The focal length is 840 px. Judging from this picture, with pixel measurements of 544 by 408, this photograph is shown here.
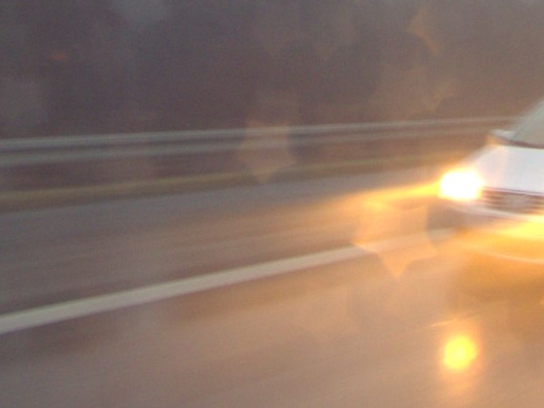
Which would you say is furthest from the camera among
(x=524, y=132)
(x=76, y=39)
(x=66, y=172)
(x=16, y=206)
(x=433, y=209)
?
(x=76, y=39)

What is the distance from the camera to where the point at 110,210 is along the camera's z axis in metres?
9.71

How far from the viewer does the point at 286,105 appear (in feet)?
101

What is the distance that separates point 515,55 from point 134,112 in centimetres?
3275

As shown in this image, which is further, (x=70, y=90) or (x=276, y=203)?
(x=70, y=90)

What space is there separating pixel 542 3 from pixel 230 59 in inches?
1875

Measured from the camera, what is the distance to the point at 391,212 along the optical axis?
32.6 feet

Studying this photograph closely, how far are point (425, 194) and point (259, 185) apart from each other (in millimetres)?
2320

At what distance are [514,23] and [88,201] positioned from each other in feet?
152

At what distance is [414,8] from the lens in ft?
258

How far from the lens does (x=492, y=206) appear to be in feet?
23.1

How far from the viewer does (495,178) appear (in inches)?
281

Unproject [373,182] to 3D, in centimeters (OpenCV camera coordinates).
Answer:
(147, -33, 1277)

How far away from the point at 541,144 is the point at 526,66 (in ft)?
155

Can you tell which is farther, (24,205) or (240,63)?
(240,63)

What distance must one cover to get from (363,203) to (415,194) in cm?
140

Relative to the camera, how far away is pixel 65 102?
94.7 feet

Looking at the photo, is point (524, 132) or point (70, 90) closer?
point (524, 132)

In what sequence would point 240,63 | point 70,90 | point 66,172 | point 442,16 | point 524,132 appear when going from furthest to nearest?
point 442,16, point 240,63, point 70,90, point 66,172, point 524,132

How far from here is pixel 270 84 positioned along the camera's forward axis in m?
30.7

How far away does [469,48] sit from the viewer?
157ft

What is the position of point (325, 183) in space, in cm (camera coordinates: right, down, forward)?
(75, -31, 1270)

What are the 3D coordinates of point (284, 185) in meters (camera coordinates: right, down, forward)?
(0.16, -0.26, 12.15)
